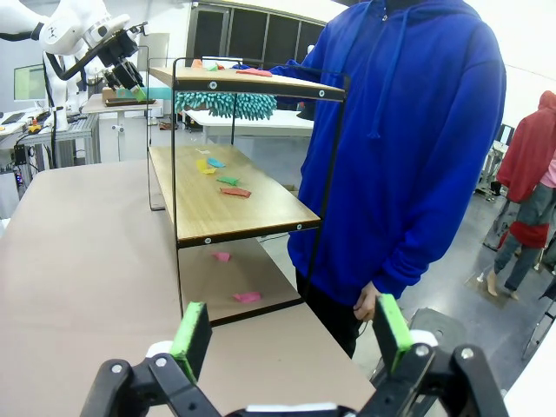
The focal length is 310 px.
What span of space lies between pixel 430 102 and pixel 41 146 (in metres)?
2.691

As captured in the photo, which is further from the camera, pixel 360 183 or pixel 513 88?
pixel 513 88

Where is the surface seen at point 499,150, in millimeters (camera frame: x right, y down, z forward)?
(3158, -947, 3623)

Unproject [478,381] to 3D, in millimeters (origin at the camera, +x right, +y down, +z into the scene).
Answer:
(64, 53, 76)

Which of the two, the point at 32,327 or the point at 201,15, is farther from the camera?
the point at 201,15

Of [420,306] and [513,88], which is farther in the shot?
[513,88]

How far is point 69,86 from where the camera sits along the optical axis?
6.634 feet

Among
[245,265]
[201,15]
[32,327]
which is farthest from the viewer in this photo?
[201,15]

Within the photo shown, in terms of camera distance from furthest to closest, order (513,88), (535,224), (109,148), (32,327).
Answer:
(513,88), (109,148), (535,224), (32,327)

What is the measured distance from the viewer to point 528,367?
0.386 metres

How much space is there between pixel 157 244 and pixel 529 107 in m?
5.675

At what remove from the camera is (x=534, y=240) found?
5.189 feet

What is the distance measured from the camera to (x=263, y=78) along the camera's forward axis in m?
0.322

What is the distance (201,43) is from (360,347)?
626.1cm

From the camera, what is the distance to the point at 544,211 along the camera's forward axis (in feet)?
5.087

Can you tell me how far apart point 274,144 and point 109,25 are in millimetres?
3480

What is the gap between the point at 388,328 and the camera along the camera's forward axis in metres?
0.116

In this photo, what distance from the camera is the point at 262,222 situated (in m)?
0.412

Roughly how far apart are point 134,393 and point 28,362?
0.399m

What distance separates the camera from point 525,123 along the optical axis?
1.496 m

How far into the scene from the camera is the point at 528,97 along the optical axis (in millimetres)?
3686

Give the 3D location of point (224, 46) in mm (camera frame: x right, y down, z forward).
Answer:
(-1132, -3558, 5795)

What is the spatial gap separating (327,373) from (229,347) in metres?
0.142
